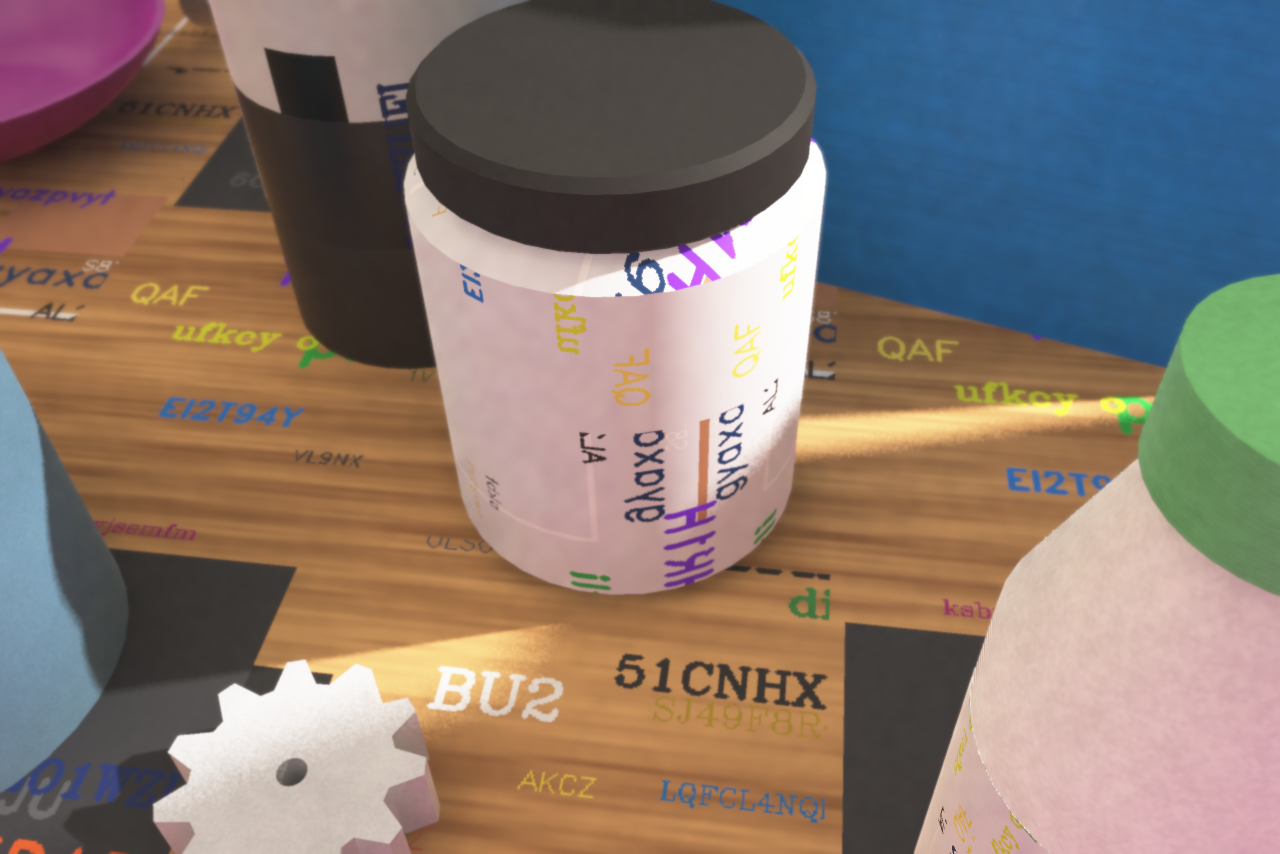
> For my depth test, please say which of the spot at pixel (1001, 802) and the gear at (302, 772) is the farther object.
the gear at (302, 772)
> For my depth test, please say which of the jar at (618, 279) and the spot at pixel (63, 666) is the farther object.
the spot at pixel (63, 666)
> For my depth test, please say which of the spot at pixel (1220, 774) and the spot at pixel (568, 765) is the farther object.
the spot at pixel (568, 765)
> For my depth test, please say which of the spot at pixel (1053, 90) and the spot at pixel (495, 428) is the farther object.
the spot at pixel (1053, 90)
